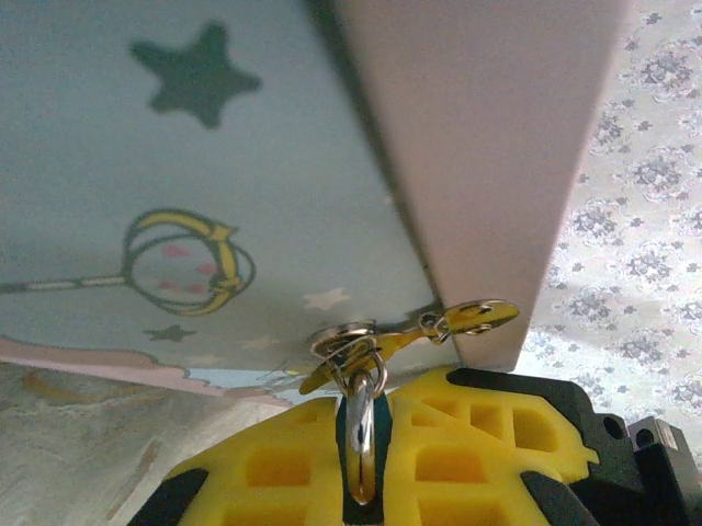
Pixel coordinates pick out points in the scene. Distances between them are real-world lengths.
point (682, 25) to point (423, 467) straight line: 617 millimeters
line length point (521, 470) to point (402, 481): 18 millimeters
depth of point (521, 470): 62 millimeters
camera depth of point (682, 25): 475 millimeters
point (267, 430) distance from lens: 75 millimeters
